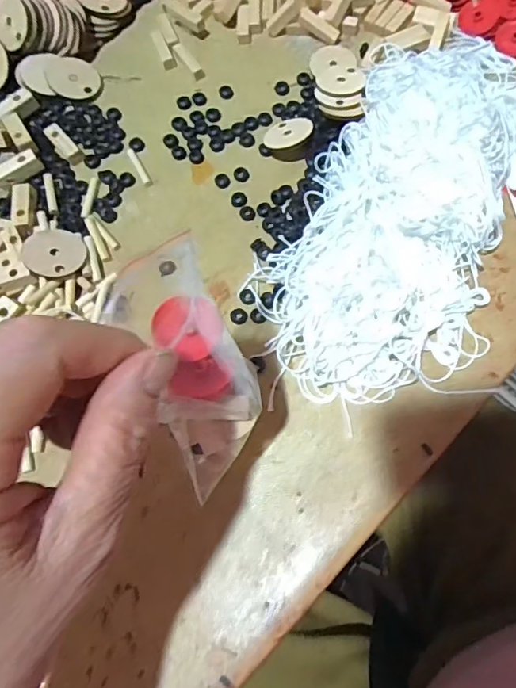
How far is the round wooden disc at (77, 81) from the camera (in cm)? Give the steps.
Edges: (45, 78), (102, 78)
True span ~ 4.0 cm
Span in pixels = 102 - 45 = 57 px
Focal length ~ 500 px
Distance = focal length * true span / span in pixels = 500 * 4.0 / 57 = 35.1 cm
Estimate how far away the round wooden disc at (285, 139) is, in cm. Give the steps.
Edges: (263, 137), (311, 137)
True span ~ 3.3 cm
Span in pixels = 311 - 263 = 48 px
Distance = focal length * true span / span in pixels = 500 * 3.3 / 48 = 34.4 cm
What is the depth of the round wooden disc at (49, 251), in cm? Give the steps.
Edges: (19, 254), (87, 254)
True span ~ 4.2 cm
Span in pixels = 87 - 19 = 68 px
Distance = focal length * true span / span in pixels = 500 * 4.2 / 68 = 30.9 cm
